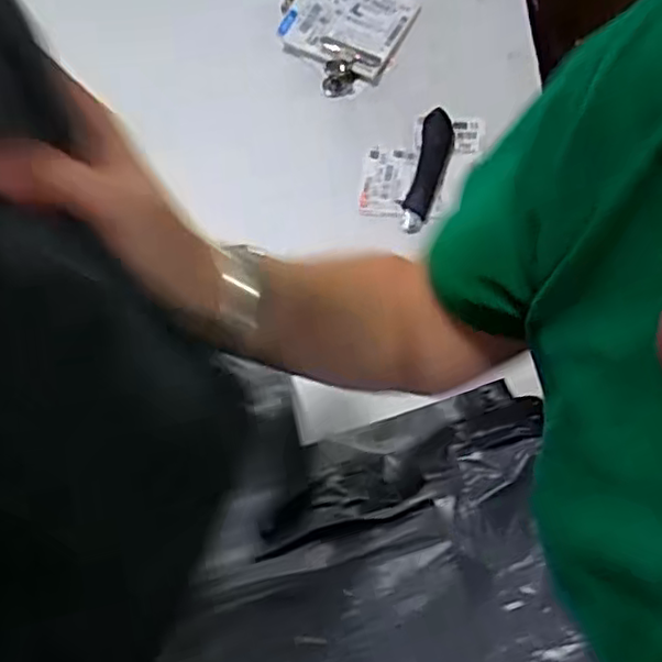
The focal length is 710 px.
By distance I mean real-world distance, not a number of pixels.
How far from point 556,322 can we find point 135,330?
0.189m

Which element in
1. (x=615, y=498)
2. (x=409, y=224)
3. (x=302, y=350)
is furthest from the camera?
(x=409, y=224)

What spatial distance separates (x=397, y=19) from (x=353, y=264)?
21.26 inches

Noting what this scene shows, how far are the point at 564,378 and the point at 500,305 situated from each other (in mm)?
51

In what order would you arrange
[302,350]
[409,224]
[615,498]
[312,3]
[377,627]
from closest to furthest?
[615,498] < [302,350] < [377,627] < [409,224] < [312,3]

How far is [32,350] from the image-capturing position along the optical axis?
0.939 feet

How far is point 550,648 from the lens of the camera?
0.491m

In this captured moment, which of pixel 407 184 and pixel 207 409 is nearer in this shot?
pixel 207 409

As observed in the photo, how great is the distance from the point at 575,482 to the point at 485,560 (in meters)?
0.187

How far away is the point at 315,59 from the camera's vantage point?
839 mm

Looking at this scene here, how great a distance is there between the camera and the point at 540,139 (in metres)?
0.304

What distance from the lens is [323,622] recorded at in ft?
1.620

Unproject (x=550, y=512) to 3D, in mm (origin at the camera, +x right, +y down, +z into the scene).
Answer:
(115, 96, 372)

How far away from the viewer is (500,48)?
84.7 cm

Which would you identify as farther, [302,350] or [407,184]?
[407,184]

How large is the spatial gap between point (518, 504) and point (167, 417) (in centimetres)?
29.3

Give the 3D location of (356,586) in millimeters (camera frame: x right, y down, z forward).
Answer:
(18, 180, 499)

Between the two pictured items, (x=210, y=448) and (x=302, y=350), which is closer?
(x=210, y=448)

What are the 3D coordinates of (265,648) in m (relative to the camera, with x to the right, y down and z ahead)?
(-0.045, 0.218, 0.487)

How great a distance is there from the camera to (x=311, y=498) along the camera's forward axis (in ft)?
2.010

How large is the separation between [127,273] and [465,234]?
0.616 ft

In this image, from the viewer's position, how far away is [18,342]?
11.13 inches

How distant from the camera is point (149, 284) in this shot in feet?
0.991
